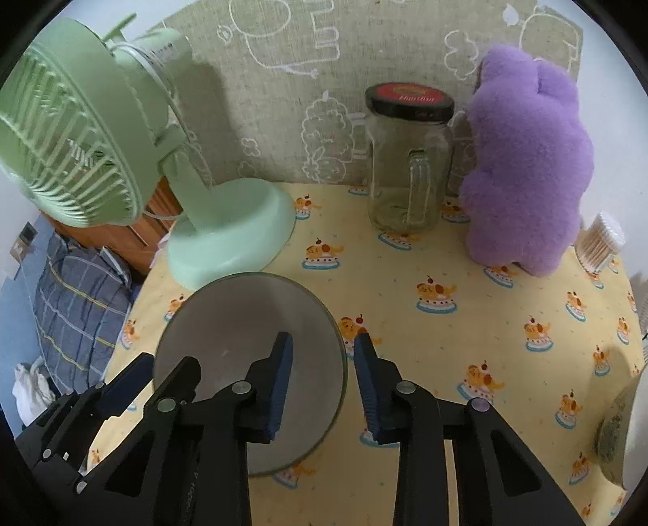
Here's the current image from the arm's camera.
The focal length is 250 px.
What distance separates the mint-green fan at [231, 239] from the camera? 24.8cm.
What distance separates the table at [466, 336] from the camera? 17.9cm.
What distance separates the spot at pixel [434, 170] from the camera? 16.5cm.
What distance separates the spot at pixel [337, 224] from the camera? 26.2cm.
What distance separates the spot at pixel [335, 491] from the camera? 13.1cm.
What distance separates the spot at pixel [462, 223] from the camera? 24.1cm.
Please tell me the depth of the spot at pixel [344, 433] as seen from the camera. 15.6cm.
